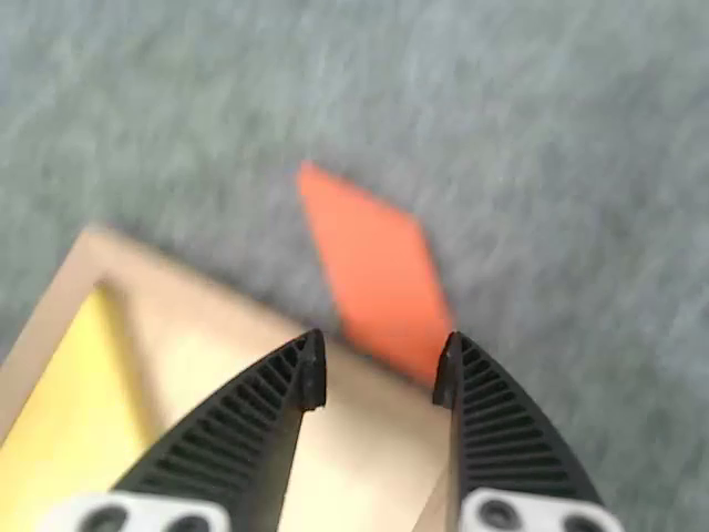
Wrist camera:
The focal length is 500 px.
1. I'd like to know the distance between the spot at pixel column 34, row 64 and the orange parallelogram at column 371, row 261.
1) 0.110 m 2) 0.072 m
1
2. How far back from the lens is the orange parallelogram at column 371, row 261?
1) 0.138 m 2) 0.237 m 3) 0.080 m 4) 0.047 m
1
3. Is the spot at pixel column 34, row 64 at less than 0.06 m from the camera?
1) No 2) Yes
1
4. depth of the spot at pixel column 351, row 88
1) 0.142 m 2) 0.068 m
1
5. Give the depth of the spot at pixel column 113, row 375 relative to the camera.
1) 0.124 m 2) 0.426 m 3) 0.230 m 4) 0.789 m
1
6. The spot at pixel column 298, row 44 — depth?
1) 0.301 m 2) 0.143 m 3) 0.207 m 4) 0.098 m
2
7. Report the depth value at the spot at pixel column 246, row 103.
1) 0.141 m 2) 0.578 m 3) 0.285 m 4) 1.171 m
1
8. depth of the spot at pixel column 253, row 355
1) 0.248 m 2) 0.456 m 3) 0.135 m 4) 0.838 m
3
